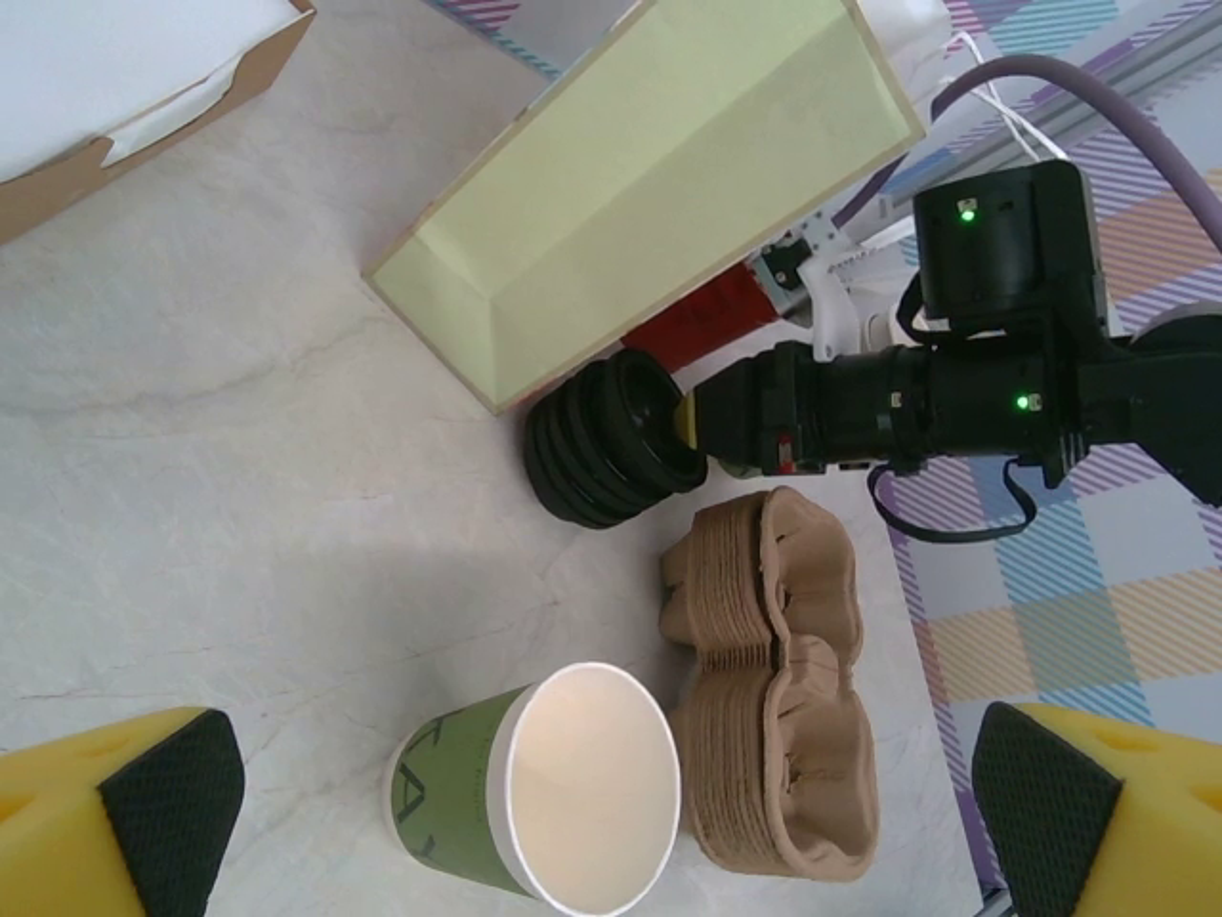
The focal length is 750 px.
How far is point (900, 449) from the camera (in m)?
0.360
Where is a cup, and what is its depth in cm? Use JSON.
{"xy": [457, 803], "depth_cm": 27.4}
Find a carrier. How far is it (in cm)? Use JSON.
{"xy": [774, 707], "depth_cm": 38.4}
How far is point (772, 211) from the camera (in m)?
0.309
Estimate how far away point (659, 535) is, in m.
0.519
